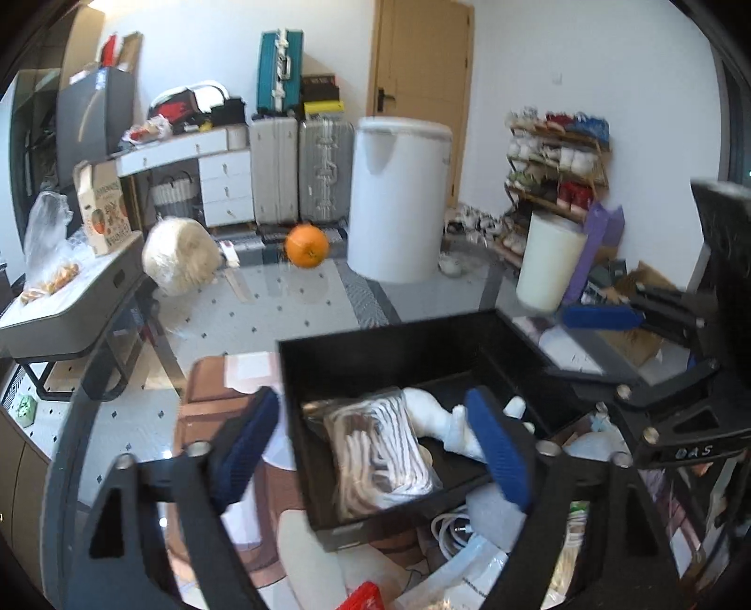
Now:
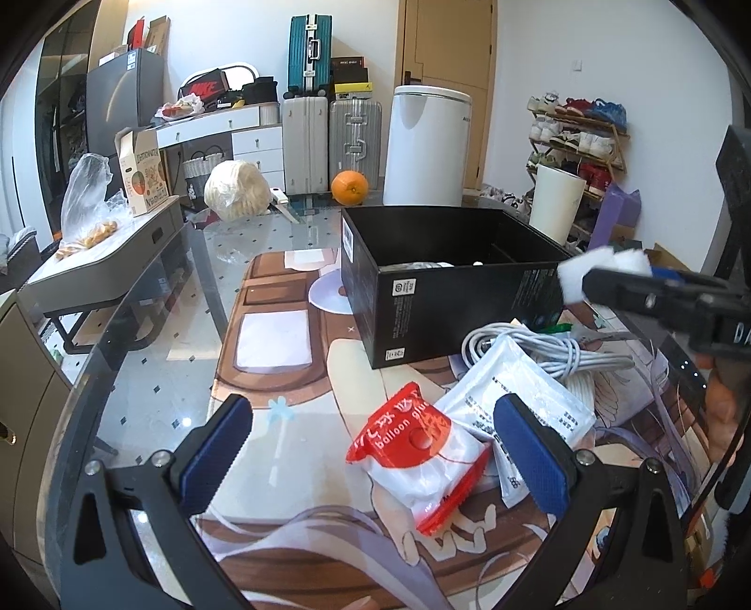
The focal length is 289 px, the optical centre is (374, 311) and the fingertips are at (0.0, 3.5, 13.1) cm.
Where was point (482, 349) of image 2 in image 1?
[454, 537]
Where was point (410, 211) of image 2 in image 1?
[370, 333]
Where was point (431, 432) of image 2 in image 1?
out of view
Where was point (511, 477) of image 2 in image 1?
out of view
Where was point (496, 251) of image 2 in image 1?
[483, 358]
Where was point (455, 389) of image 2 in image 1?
[419, 584]
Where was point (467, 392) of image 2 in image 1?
[432, 592]
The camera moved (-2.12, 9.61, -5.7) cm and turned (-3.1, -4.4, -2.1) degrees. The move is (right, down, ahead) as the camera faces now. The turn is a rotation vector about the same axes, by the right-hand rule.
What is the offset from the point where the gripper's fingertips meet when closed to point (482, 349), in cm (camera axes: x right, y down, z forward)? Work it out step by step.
Match in image 1: (454, 537)
Lens distortion: too large to triangulate
Depth by eye ~ 18.5 cm
Right of the camera ~ 7.3 cm
Down from the camera ~ 2.5 cm
From the fingertips = (right, down, depth) - fingertips = (7.3, 2.5, 18.5) - (0.0, 3.5, 13.1) = (7.3, -1.0, 5.4) cm
Between the fingers? no
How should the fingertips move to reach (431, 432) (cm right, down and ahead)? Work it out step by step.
Match in image 1: out of view, so can't triangulate
Depth by eye ~ 13.2 cm
Right of the camera ~ 2.8 cm
Down from the camera ~ 6.0 cm
From the fingertips = (right, down, depth) - fingertips = (2.8, 6.0, 13.2) - (0.0, 3.5, 13.1) = (2.8, 2.5, 0.1) cm
Between the fingers? no
